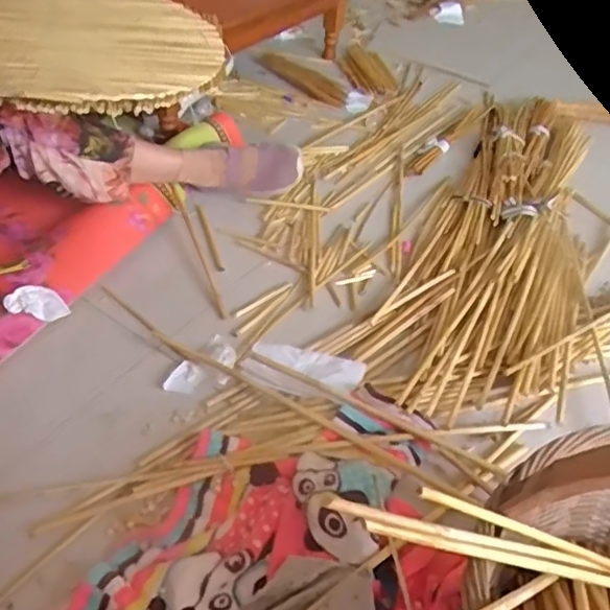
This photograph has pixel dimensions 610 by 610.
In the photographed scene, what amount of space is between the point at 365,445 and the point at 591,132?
1.091 meters

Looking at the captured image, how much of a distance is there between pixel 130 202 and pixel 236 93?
0.568m

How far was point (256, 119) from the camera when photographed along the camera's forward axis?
5.077 feet

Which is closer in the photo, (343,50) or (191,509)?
(191,509)

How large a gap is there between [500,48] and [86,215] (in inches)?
57.02

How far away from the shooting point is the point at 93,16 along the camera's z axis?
1098 mm

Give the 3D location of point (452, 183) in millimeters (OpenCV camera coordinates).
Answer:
(320, -263, 1345)

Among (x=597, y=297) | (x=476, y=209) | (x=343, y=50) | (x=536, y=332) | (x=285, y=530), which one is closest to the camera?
(x=285, y=530)

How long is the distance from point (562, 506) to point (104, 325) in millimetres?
701

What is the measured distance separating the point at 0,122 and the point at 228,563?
0.740 m

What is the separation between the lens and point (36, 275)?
3.414ft

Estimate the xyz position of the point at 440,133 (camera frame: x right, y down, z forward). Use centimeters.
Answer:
(32.2, -40.9, 147.8)

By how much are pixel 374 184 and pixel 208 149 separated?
37.2 cm

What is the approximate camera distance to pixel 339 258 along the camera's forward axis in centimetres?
114.7

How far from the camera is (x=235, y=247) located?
1171mm

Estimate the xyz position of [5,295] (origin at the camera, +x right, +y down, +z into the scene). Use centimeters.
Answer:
(-46.9, -1.6, 97.4)

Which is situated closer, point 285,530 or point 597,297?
point 285,530

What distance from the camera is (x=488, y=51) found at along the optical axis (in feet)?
6.358

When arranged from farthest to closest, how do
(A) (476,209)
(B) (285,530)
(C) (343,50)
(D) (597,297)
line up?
(C) (343,50), (A) (476,209), (D) (597,297), (B) (285,530)

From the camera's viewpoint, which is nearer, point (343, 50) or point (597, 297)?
point (597, 297)

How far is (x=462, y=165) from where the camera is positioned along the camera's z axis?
1386mm

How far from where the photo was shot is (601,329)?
103.1cm

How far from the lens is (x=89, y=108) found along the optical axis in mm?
906
